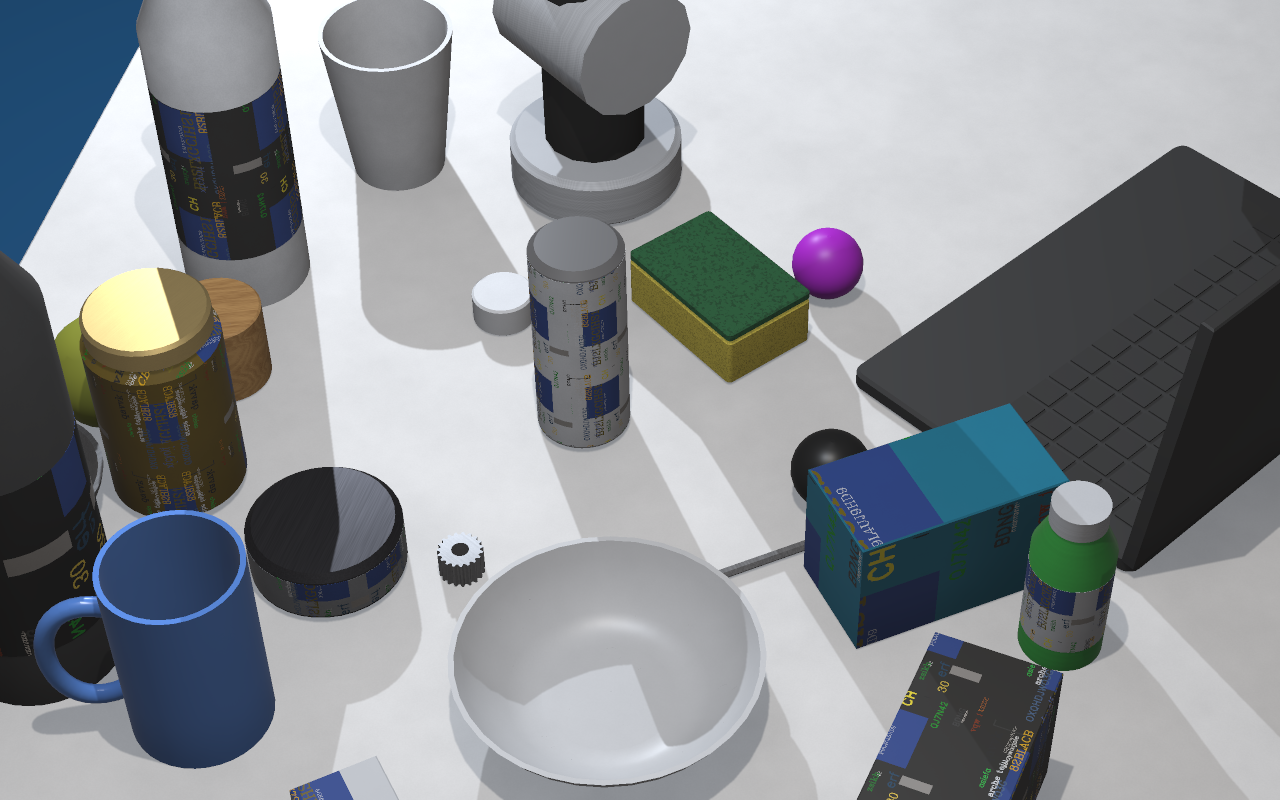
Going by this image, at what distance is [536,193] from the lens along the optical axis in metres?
1.496

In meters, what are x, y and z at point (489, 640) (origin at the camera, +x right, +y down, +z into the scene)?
(-0.078, 0.124, 1.237)

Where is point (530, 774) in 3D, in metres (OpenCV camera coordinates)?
(-0.055, 0.187, 1.202)

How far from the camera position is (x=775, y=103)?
158.5 cm

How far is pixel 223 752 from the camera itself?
1204 mm

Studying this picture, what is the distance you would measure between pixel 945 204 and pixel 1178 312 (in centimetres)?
17.1

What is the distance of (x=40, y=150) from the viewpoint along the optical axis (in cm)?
256.5

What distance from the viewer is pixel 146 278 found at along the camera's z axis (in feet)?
4.197

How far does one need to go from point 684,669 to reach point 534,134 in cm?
41.7

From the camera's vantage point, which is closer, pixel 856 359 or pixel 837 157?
pixel 856 359

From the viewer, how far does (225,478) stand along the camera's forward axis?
132.1 centimetres

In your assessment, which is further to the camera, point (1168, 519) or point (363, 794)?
point (1168, 519)

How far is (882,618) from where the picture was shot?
1245mm

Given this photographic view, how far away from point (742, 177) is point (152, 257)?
374mm

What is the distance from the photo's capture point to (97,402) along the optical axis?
50.31 inches

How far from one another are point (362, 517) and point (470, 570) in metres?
0.064

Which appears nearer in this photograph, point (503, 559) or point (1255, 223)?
point (503, 559)
